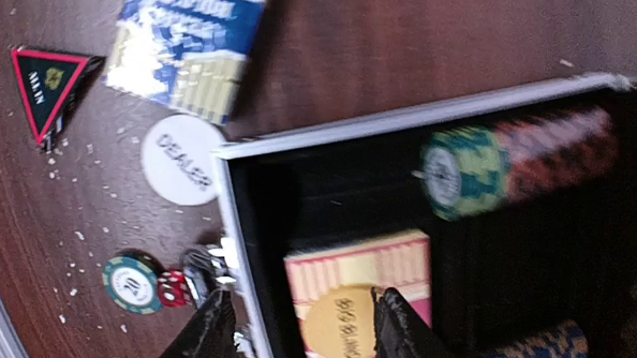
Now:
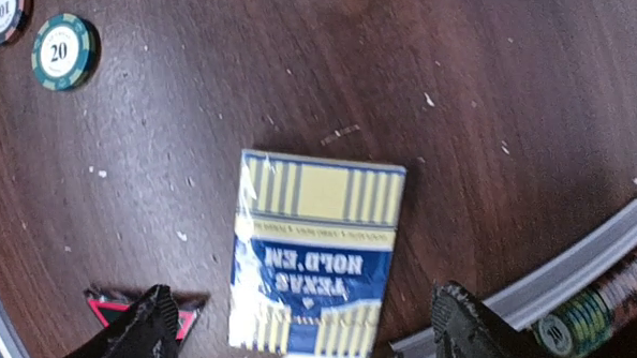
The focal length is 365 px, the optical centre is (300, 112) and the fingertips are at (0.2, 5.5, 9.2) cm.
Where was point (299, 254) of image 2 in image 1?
out of view
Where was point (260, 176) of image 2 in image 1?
out of view
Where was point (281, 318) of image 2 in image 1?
[149, 55]
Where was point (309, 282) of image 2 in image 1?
[181, 19]
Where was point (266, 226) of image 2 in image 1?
out of view
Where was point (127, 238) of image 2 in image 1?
out of view
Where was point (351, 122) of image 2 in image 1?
out of view
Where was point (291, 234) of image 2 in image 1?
out of view
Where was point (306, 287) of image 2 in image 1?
[177, 24]
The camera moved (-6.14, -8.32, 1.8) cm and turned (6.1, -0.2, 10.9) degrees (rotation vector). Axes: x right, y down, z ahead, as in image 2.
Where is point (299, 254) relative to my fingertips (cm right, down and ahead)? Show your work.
Match in image 1: out of view, so can't triangulate
Depth ≈ 13.8 cm
Right of the camera ≈ -0.1 cm
Down from the camera ≈ 5.7 cm
Offset = (right, down, depth) - fingertips = (-0.1, 5.7, 13.8) - (0.2, 5.5, 9.2) = (-0.3, 0.2, 4.6) cm
If I closed now, would that point be between the fingertips? no
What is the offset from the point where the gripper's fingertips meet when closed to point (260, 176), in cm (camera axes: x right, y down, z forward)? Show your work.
Match in image 1: out of view, so can't triangulate
Depth ≈ 13.9 cm
Right of the camera = (x - centre x) × depth / focal length = (260 - 300) × 13.9 / 365 = -1.5 cm
Down from the camera = (y - centre y) × depth / focal length = (176 - 112) × 13.9 / 365 = 2.4 cm
Offset = (right, down, depth) - fingertips = (-1.5, 2.4, 13.9) - (0.2, 5.5, 9.2) = (-1.7, -3.1, 4.7) cm
If I closed now, would that point be between the fingertips? no
